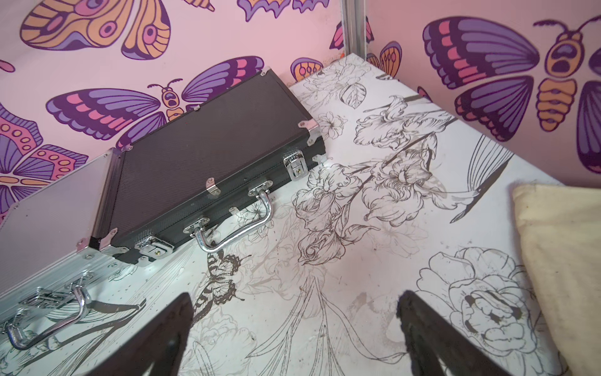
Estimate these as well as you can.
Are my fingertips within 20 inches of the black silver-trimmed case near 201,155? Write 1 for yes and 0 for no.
1
